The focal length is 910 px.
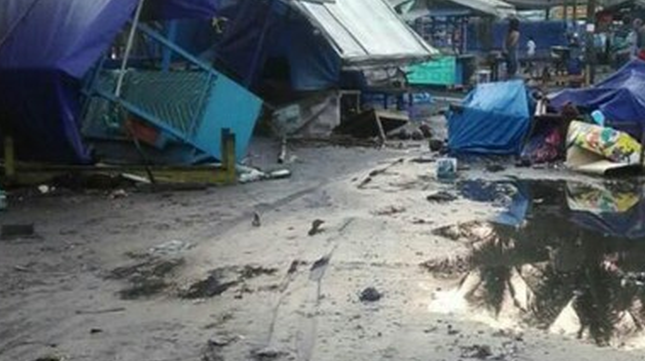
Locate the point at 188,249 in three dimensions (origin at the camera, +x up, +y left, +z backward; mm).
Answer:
(-589, 1161, -7909)

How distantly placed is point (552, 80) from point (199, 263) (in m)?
19.3

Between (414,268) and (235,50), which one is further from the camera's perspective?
(235,50)

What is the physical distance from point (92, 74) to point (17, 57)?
1052mm

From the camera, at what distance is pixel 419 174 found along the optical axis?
40.6 feet

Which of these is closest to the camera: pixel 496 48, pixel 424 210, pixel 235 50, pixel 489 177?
pixel 424 210

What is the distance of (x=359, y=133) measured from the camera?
1645 centimetres

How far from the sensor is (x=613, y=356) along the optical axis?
5.14 meters

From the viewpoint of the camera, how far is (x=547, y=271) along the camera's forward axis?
7213 millimetres

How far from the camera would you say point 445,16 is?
1121 inches

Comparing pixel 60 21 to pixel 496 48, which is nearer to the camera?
pixel 60 21

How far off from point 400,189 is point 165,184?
2861 millimetres

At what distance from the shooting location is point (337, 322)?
19.0ft

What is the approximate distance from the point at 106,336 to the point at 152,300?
84 cm

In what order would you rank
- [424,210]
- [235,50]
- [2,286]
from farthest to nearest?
[235,50]
[424,210]
[2,286]

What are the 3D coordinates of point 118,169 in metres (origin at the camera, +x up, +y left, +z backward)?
(0.14, 2.48, -11.04)

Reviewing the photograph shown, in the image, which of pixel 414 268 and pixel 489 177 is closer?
pixel 414 268

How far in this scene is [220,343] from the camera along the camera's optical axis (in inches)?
211

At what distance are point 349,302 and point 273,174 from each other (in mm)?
5765

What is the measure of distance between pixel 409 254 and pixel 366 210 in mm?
2064

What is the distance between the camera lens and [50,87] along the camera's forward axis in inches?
400

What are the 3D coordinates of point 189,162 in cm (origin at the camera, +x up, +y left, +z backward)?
(23, 169, -1160)

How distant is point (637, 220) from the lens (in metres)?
9.31
